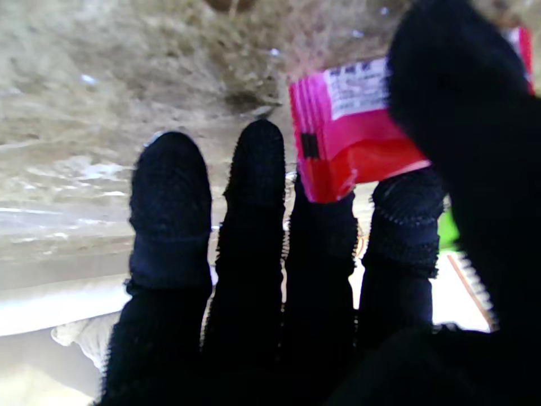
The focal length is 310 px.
Is it pixel column 39, row 292 or pixel column 161, row 288 that's farther from the camera?
pixel column 39, row 292
Check whether pixel column 511, row 318 lies at a greater depth than pixel column 47, row 196. (yes/no)
no
Work out how far pixel column 87, row 272 is from the camera's viewpoint. [cm]
approximately 40.1 cm
i need the depth for pixel column 307, row 85
[cm]
approximately 8.7 cm
what depth is pixel column 251, row 200 at
[cm]
approximately 9.2 cm
